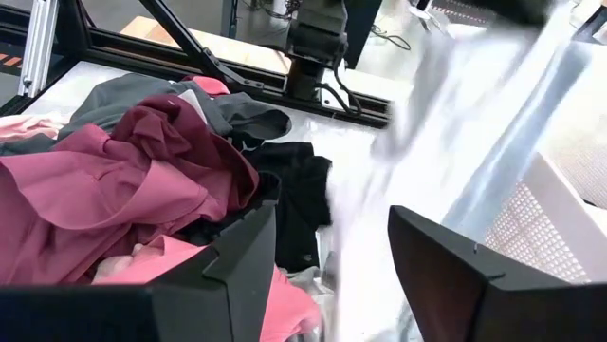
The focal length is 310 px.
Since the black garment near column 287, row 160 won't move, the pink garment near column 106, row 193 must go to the right in the image to meet it.
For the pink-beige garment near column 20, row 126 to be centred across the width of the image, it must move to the right.
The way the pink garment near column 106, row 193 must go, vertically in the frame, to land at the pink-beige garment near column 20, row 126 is up.
